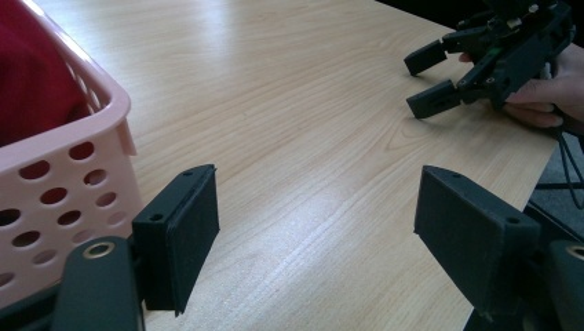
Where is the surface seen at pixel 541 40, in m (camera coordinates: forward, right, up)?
(0.225, 0.190, 0.095)

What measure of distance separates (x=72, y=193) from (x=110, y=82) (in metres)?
0.047

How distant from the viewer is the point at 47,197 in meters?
0.114

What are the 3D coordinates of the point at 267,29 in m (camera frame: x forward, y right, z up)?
(0.398, -0.032, 0.181)

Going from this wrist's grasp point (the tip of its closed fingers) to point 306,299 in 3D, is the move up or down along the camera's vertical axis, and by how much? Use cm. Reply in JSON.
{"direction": "down", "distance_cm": 6.0}

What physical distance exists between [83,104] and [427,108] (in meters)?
0.254

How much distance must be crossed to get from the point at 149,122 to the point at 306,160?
128 millimetres

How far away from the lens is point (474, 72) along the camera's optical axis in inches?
9.57

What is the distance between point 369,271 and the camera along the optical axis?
16.4 cm

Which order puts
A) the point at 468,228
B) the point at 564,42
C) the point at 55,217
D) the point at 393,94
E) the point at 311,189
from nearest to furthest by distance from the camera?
the point at 468,228 < the point at 55,217 < the point at 311,189 < the point at 564,42 < the point at 393,94

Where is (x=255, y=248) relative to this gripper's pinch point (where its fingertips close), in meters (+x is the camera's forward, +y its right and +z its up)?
(0.053, -0.030, -0.039)

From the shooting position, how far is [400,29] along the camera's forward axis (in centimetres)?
45.6

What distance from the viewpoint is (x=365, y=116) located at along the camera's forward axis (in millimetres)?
274

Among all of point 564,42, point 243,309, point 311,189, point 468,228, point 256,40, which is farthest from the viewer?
point 256,40

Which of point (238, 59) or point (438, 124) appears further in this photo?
point (238, 59)

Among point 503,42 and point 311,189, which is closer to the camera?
point 311,189

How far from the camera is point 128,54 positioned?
12.14 inches

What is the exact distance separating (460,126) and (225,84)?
226 mm

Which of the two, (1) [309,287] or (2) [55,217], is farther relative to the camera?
(1) [309,287]

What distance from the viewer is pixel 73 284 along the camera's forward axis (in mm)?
54

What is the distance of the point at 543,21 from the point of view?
228mm

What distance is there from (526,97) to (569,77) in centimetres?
3.3

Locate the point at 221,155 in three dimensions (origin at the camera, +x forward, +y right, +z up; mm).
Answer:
(218, -52, 8)

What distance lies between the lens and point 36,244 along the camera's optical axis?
12.0 cm

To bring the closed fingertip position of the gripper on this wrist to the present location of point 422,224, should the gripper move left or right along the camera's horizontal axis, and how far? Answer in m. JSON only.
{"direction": "right", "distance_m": 0.033}

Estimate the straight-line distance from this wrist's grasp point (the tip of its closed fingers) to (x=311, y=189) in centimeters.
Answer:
9.0

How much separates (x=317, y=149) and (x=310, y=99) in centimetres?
7.1
